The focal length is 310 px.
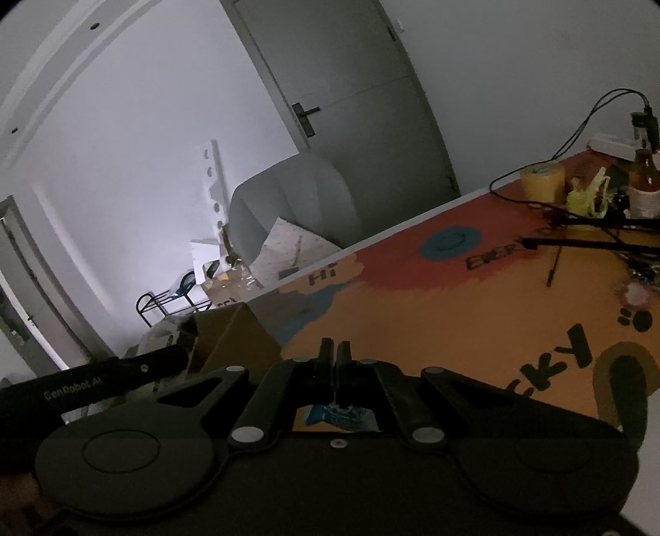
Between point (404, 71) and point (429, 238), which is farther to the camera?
point (404, 71)

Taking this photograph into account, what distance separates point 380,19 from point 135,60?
1634 mm

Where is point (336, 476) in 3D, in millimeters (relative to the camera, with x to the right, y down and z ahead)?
(0, 35, 45)

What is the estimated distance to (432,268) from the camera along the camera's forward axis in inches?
15.86

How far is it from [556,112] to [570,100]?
0.096 metres

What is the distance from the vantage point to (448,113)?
4.879ft

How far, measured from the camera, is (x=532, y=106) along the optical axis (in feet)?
2.519

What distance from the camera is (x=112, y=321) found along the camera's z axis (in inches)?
89.17

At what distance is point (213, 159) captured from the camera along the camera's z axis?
5.646 ft

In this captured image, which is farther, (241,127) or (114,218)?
(114,218)

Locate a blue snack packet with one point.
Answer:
[340,416]

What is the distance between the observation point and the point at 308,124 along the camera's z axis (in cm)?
171.7

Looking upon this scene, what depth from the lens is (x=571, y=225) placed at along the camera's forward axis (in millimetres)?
320

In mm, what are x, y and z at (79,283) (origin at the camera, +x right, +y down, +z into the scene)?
(-2325, 96, 2037)

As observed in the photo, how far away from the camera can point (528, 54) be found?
2.045ft

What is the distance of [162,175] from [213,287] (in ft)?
2.773

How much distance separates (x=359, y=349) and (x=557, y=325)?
0.212 meters

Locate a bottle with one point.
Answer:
(645, 185)

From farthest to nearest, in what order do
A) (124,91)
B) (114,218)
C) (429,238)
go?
(114,218) > (124,91) > (429,238)
